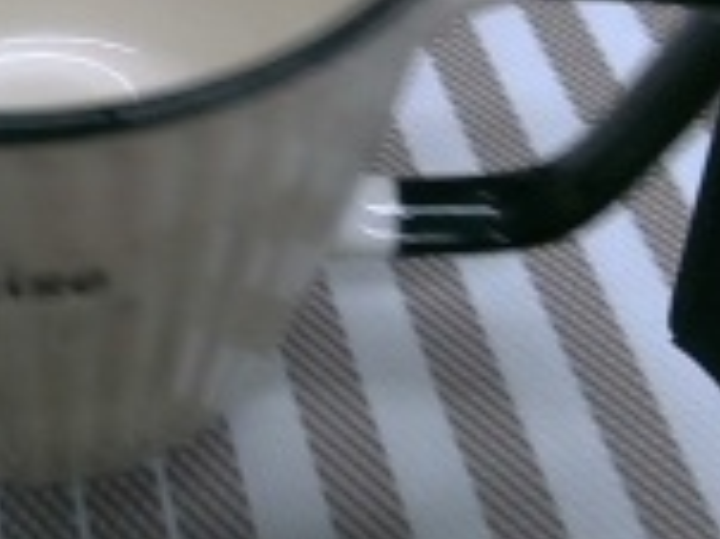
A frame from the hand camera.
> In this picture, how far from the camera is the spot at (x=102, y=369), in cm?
11.7 cm or so.
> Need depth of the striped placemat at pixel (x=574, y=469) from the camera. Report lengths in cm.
I'd say 17.5 cm.
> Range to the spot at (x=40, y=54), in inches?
6.5 in or so.
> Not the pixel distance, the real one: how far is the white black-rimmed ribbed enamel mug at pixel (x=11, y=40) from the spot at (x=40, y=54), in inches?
The distance is about 0.2 in.
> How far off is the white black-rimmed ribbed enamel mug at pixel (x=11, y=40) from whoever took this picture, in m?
The white black-rimmed ribbed enamel mug at pixel (x=11, y=40) sits about 0.163 m away.
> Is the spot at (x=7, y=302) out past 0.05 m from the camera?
yes
